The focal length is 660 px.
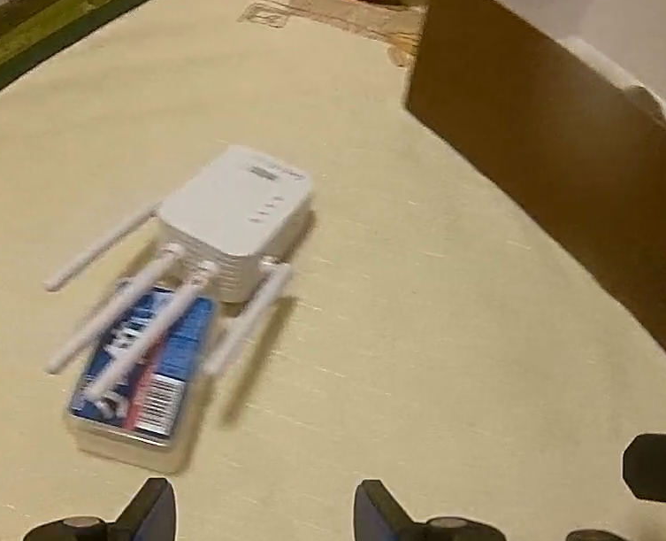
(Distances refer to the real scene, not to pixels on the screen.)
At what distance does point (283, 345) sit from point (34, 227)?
0.167m

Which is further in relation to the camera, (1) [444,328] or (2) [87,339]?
(1) [444,328]

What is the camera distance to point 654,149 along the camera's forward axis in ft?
1.061

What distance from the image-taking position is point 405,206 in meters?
0.415

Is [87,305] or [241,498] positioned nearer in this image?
[241,498]

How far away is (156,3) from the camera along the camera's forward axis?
52.4cm

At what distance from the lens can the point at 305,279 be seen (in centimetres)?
37.0

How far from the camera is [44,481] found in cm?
27.9

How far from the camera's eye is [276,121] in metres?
0.446

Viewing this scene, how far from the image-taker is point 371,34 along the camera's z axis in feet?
1.737

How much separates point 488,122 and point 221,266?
205 mm

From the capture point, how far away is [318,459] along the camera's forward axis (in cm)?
30.8

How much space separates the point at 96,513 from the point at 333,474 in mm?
114

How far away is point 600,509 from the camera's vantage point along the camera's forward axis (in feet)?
1.020

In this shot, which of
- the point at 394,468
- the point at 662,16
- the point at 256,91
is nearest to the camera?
the point at 394,468

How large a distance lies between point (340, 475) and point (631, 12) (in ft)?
1.581

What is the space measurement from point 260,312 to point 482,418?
0.424ft

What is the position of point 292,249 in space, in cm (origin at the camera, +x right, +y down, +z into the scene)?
(-2.3, -1.2, 38.1)

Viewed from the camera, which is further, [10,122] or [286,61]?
[286,61]

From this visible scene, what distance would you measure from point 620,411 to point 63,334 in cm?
31.2

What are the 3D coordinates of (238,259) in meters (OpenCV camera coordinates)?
(-0.045, -0.005, 0.317)

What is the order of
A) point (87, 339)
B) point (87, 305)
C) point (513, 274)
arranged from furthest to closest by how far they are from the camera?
point (513, 274) > point (87, 305) > point (87, 339)

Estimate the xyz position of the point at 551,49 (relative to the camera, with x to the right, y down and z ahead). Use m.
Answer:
(0.125, -0.126, 0.346)
